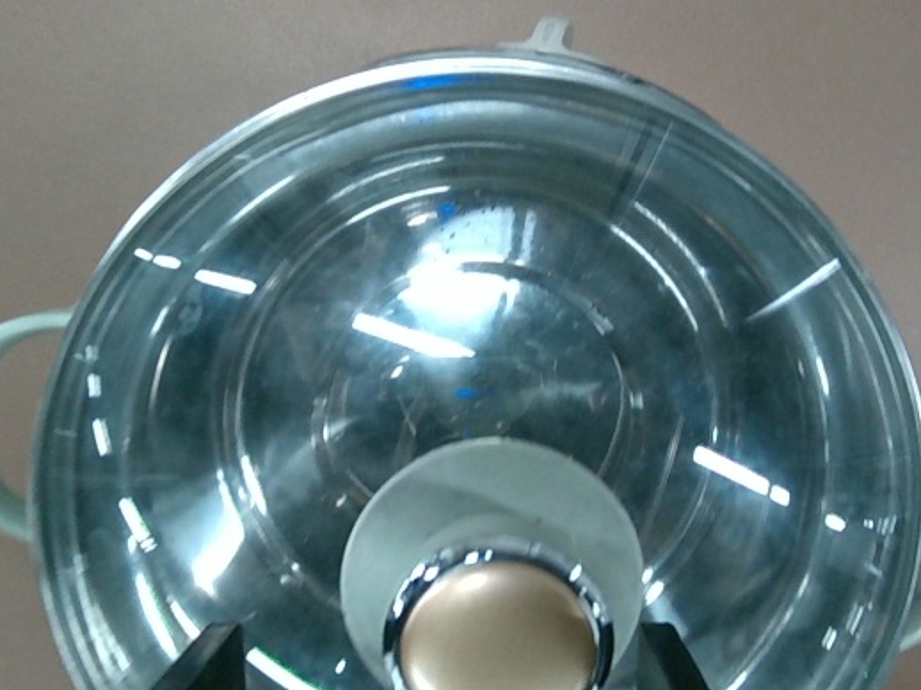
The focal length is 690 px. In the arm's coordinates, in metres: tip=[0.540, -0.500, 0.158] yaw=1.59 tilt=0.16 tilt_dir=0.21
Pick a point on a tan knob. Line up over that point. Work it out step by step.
Tan knob: pixel (498, 655)
Spot straight below the gripper: (442, 640)
Error right in the picture: about 0.012 m
Error up in the picture: about 0.017 m (measured in the arm's xy plane; from this camera angle, the point appears below the landing spot)
Picture right, in the arm's axes = (cos(yaw), sin(yaw)) = (cos(1.59), sin(1.59)) = (-0.019, 1.000)
Picture up, in the arm's axes = (-sin(yaw), cos(yaw)) = (-1.000, -0.019)
Move = error right * picture right + error up * picture up = 0.012 * (-0.019, 1.000) + 0.017 * (-1.000, -0.019) = (-0.017, 0.012) m
New position = tip + move = (0.540, -0.500) + (-0.017, 0.012) = (0.523, -0.488) m
Length of the move = sqrt((-0.017)^2 + 0.012^2) = 0.021 m
Already lined up (within 0.02 m)? 0.021 >= 0.02, so no
